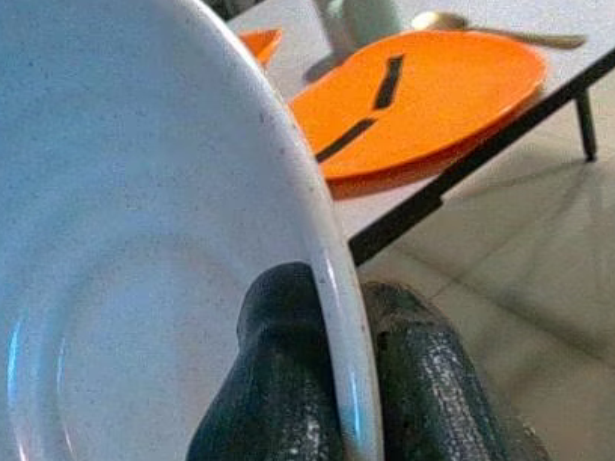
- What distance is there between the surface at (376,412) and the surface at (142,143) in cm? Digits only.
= 8.2
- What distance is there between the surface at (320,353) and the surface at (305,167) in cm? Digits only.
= 2.0
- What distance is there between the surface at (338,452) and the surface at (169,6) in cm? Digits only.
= 5.7
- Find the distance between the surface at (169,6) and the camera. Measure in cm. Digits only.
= 7.7
